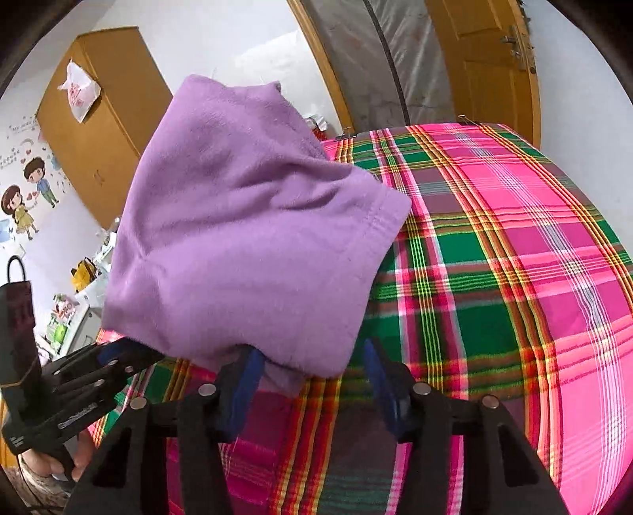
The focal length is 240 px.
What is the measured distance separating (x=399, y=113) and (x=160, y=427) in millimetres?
1899

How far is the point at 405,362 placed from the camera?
13.3 cm

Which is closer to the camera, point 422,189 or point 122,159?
point 422,189

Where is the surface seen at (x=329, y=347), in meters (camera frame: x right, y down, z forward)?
(0.009, 0.041, 0.139)

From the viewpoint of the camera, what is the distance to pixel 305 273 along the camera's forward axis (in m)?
0.154

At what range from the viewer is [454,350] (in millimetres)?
124

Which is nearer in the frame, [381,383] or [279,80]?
[381,383]

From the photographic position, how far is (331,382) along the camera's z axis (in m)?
0.142

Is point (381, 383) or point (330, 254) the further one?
point (330, 254)

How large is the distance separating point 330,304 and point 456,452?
0.117 metres

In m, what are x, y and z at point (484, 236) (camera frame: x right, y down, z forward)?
(0.145, -0.035, 0.168)

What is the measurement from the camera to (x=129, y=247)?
0.156 m

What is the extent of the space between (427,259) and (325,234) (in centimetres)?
8.3

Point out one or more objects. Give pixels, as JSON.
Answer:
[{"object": "wooden door", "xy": [495, 60]}, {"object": "wooden wardrobe", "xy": [107, 119]}, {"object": "cartoon wall sticker", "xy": [28, 198]}]

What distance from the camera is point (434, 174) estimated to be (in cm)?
25.2

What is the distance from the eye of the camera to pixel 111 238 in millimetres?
822

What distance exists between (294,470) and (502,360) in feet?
0.455

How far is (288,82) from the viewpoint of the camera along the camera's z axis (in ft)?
3.551
